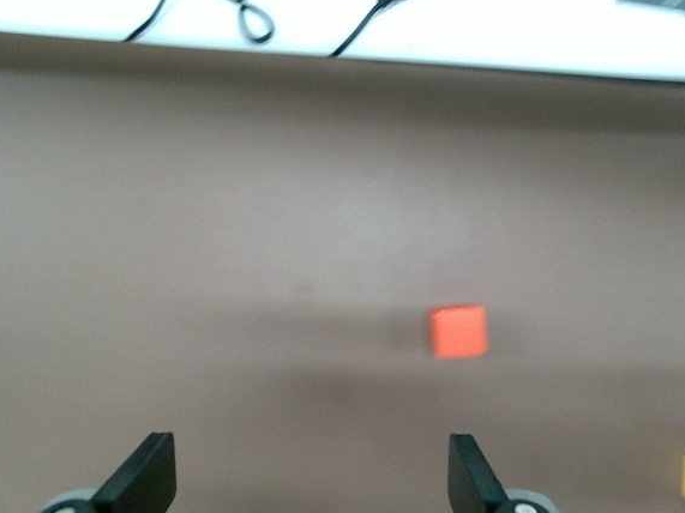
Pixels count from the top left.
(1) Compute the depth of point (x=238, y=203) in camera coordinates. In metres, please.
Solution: 0.54 metres
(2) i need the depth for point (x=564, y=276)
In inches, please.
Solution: 21 inches
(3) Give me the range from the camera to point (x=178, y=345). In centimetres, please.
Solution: 54 centimetres
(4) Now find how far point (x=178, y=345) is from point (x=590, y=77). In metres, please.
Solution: 0.56 metres
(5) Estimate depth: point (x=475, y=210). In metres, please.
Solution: 0.52 metres
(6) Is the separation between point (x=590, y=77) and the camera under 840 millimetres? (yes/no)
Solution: yes
